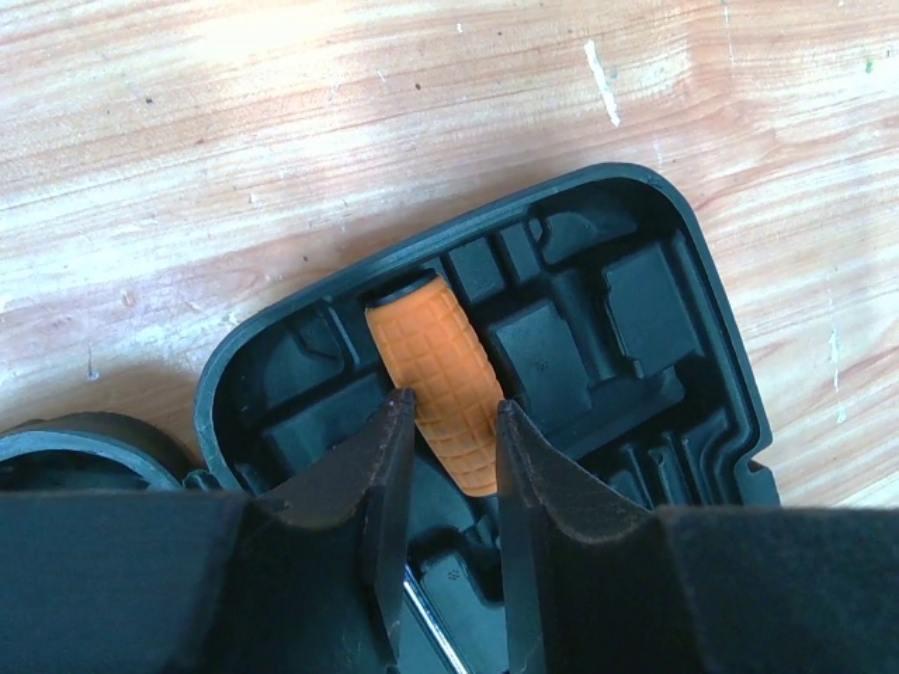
**To centre the black tool case at (585, 281) by extending the frame, which side should I extend, left or right?**
Right

**If the image were cropped to keep only x >= width / 2, would the part of the black tool case at (585, 281) be cut out?**
No

